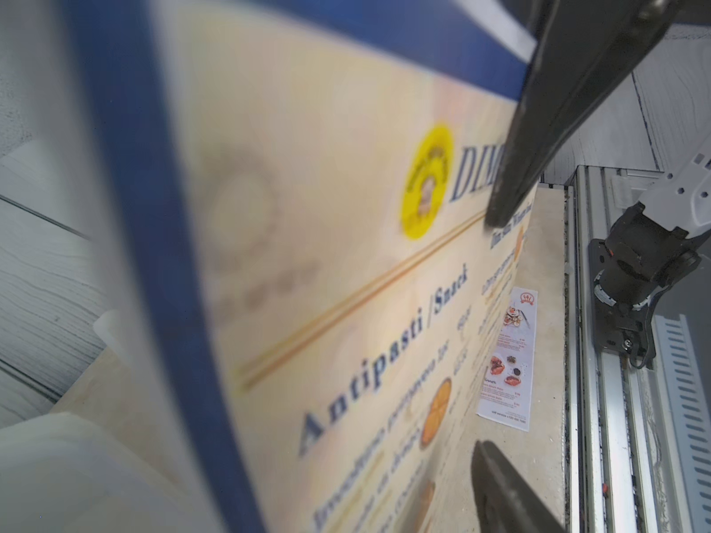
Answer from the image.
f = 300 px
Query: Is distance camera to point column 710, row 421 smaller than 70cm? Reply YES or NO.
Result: YES
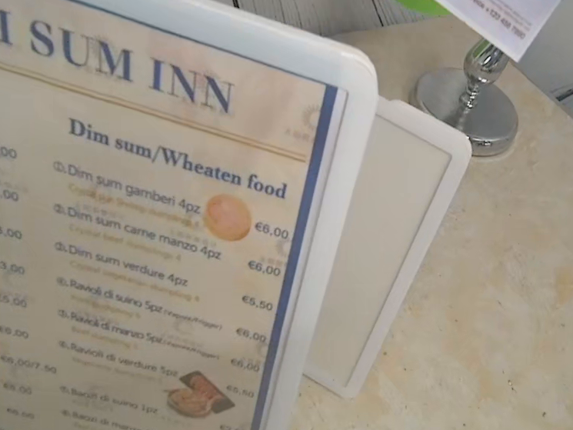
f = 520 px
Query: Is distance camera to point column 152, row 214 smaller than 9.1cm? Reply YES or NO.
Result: NO
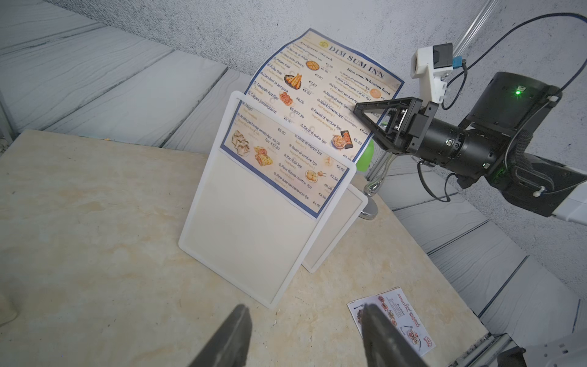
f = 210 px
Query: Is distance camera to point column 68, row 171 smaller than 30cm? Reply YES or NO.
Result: NO
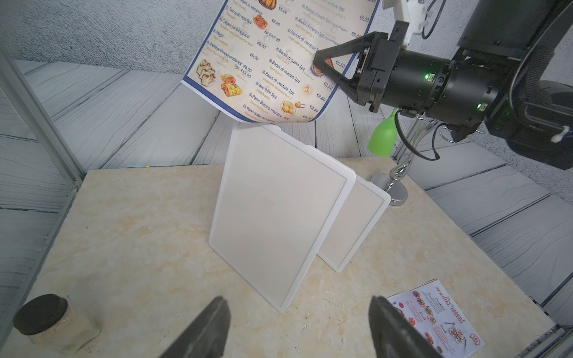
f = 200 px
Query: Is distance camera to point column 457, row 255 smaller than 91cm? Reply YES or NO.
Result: YES
